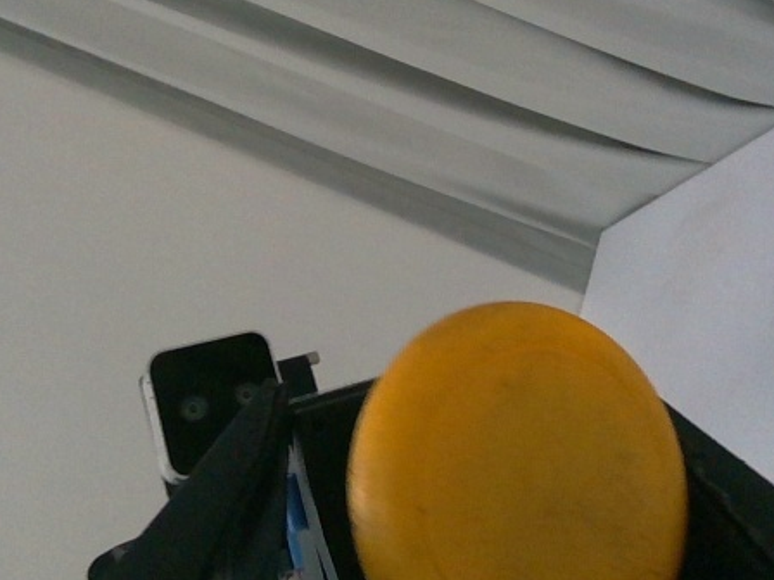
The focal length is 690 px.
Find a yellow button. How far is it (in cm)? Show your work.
Position in the image: (517, 491)
Endpoints: (351, 470), (683, 470)
Apparent size = 683 - 351 = 332 px
Real size ≈ 3.6 cm
Depth = focal length × real size / apparent size = 690 × 3.6 / 332 = 7.5 cm
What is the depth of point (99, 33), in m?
0.811
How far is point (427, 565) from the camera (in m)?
0.068
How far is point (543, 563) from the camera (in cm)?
6.9
